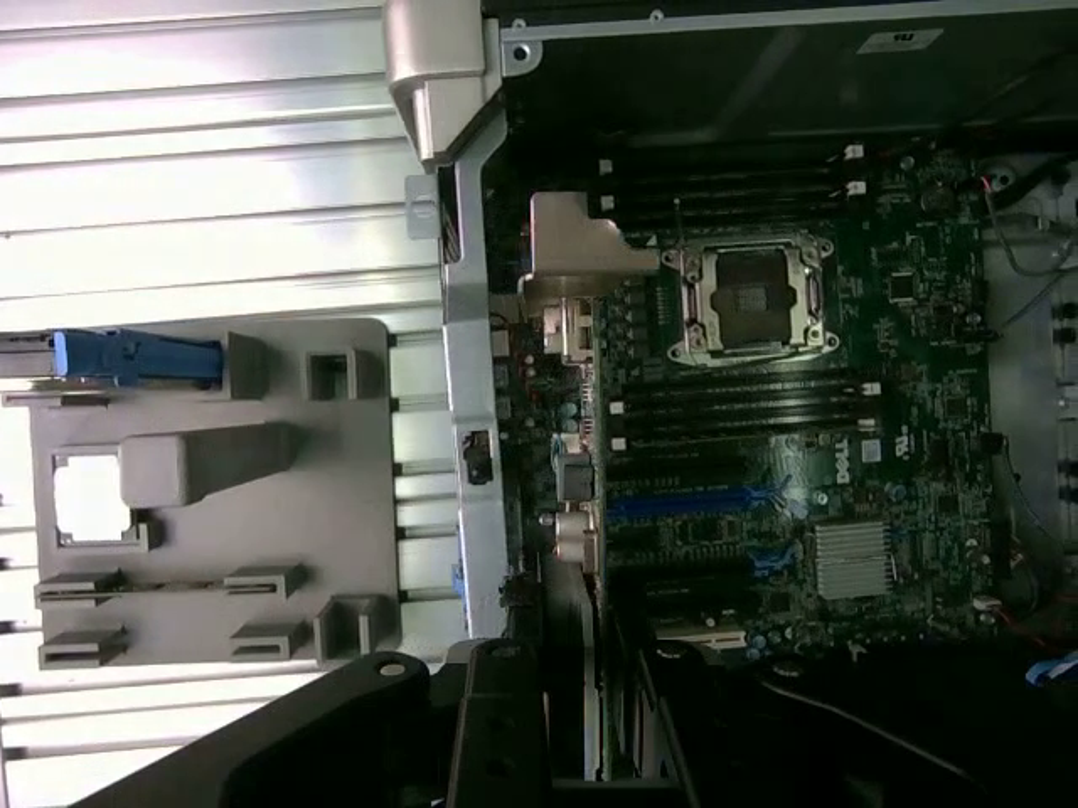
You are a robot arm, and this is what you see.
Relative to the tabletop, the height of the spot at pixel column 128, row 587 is 18 mm.
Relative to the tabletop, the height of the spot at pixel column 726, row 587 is 17 mm.
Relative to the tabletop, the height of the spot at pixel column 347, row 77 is 0 mm.
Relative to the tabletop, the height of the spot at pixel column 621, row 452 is 18 mm.
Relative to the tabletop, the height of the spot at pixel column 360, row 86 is 0 mm.
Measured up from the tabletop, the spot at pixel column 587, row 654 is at 278 mm.
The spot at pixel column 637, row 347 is 22 mm above the tabletop.
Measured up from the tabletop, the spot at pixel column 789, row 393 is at 18 mm.
